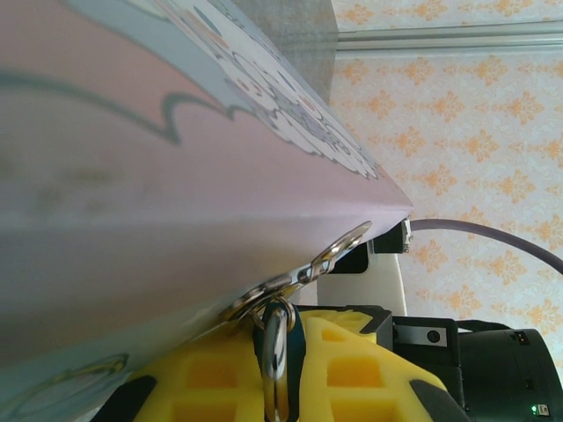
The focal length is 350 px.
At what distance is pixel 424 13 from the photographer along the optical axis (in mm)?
616

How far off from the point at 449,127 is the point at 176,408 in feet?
2.319

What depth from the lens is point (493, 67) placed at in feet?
2.077

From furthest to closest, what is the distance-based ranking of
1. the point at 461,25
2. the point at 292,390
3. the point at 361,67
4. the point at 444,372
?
the point at 361,67
the point at 461,25
the point at 444,372
the point at 292,390

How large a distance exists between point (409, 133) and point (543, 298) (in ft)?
1.202

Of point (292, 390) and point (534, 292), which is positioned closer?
point (292, 390)

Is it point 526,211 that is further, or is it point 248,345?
point 526,211

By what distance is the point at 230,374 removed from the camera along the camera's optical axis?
0.231ft

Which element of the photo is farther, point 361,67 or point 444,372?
point 361,67

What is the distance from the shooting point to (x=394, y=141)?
26.70 inches

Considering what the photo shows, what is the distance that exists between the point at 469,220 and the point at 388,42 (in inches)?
14.78

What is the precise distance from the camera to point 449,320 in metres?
0.174

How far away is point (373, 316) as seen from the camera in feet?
0.496

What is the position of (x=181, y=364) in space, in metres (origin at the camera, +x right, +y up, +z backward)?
(-0.020, -0.032, -0.071)

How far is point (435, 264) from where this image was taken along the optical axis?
63.3 cm

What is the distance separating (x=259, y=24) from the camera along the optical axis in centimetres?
34.3

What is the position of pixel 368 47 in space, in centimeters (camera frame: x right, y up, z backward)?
(18.4, 33.1, -69.5)

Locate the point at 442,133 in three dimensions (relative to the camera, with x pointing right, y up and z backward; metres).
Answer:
(0.314, 0.149, -0.651)

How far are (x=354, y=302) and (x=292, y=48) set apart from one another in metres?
0.355

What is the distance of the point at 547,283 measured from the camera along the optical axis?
22.67 inches

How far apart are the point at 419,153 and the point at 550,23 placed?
0.293 metres

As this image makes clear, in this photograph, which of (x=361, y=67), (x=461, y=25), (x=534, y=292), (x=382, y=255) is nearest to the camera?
(x=382, y=255)

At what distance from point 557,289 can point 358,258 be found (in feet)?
1.890
